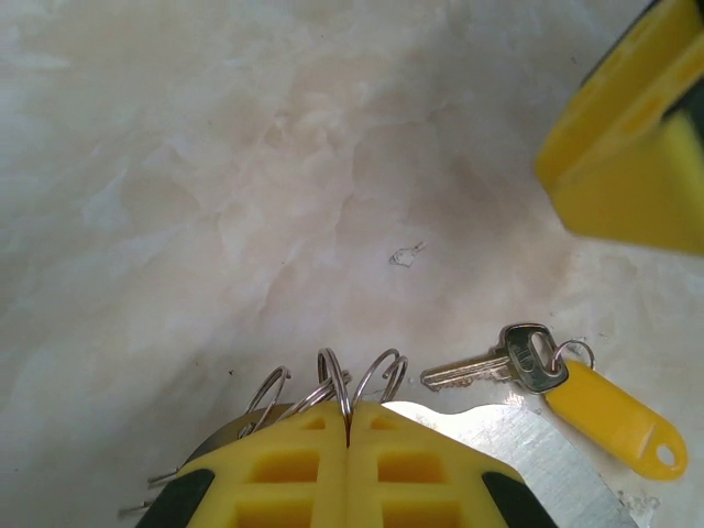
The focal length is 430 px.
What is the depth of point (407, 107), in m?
0.184
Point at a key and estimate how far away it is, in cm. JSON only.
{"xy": [514, 360], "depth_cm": 15.0}
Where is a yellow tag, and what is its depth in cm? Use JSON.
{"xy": [617, 422], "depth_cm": 14.2}
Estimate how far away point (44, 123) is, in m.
0.147
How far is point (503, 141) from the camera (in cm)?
18.9
